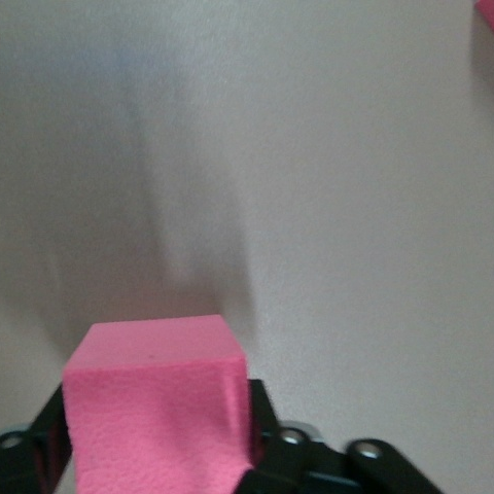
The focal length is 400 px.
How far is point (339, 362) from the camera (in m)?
0.19
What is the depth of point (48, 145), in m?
0.18
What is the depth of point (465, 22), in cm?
18.6
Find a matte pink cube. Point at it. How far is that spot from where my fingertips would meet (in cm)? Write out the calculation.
Where the fingertips would meet: pixel (162, 393), depth ≈ 16.4 cm
Matte pink cube: pixel (157, 407), depth ≈ 12.3 cm
Forward = object depth − fingertip depth = 12.3 − 16.4 = -4.1 cm
Right of the fingertips ≈ 0.1 cm
Down from the fingertips ≈ -1.1 cm
Straight-line distance = √(forward² + right² + down²) = √((-4.1)² + 0.1² + (-1.1)²) = 4.2 cm
